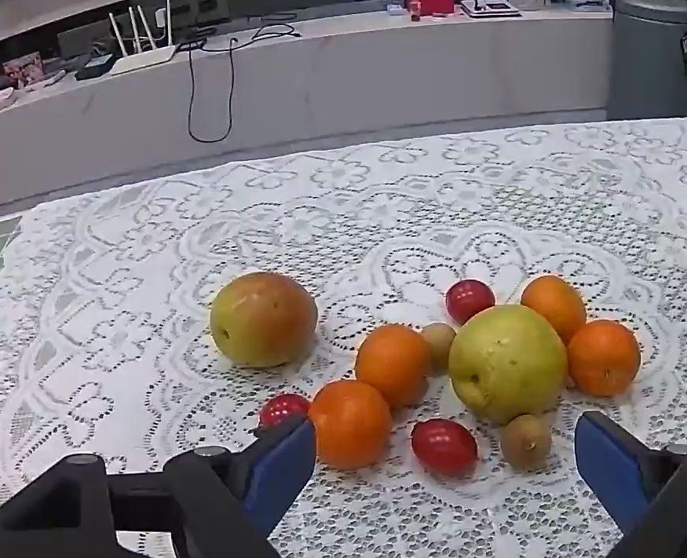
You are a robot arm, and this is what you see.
(1) How far away from the viewer does the point at <73, 277> sit? Tell me briefly.
Solution: Estimated at 50.4cm.
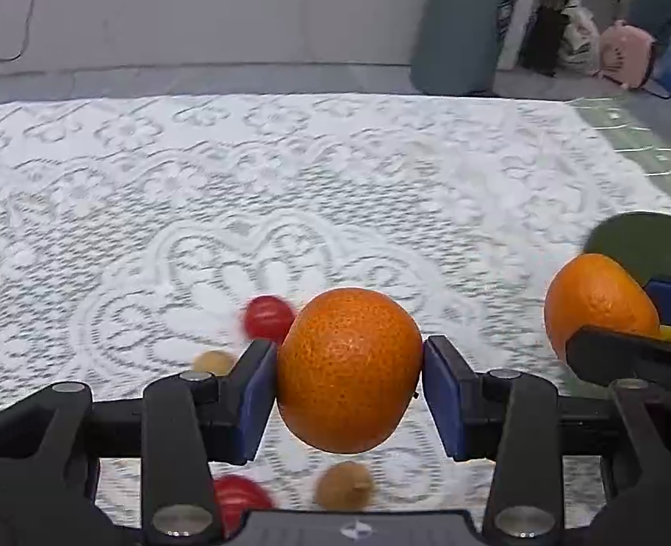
(2) How far away from the viewer does the point at <430, 48> sit? Tell me briefly.
Solution: Estimated at 154.7cm.
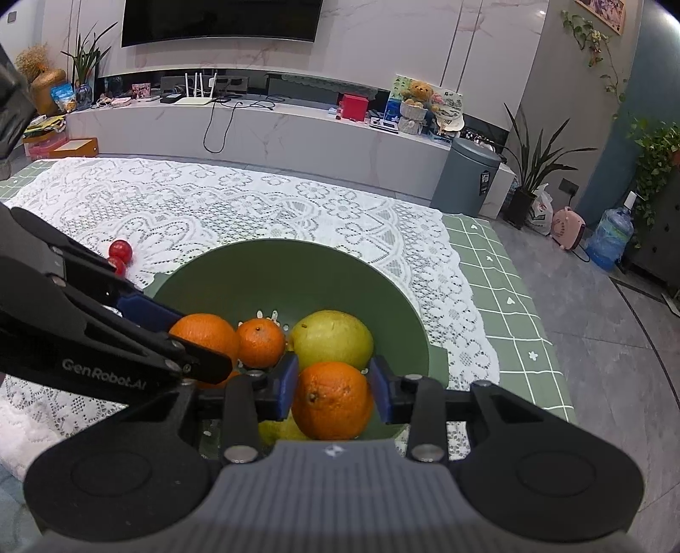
(3) How far away from the viewer does the point at <366, 39> sit? Tell me briefly.
Solution: Estimated at 127.8cm.
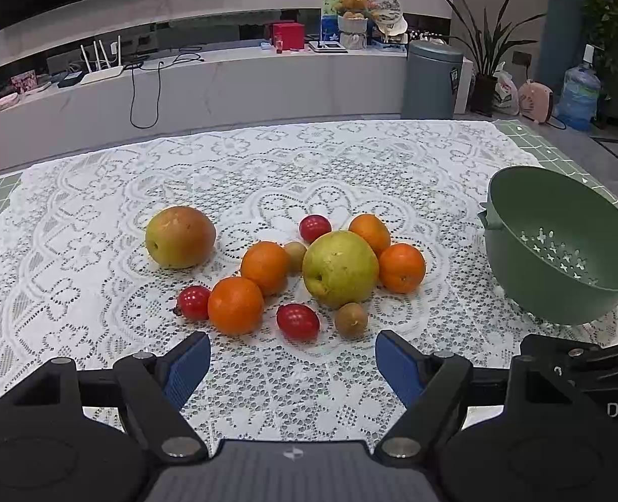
(4) How far away from the viewer does the point at <430, 89> sit? Tell me briefly.
Solution: Estimated at 144.5cm.
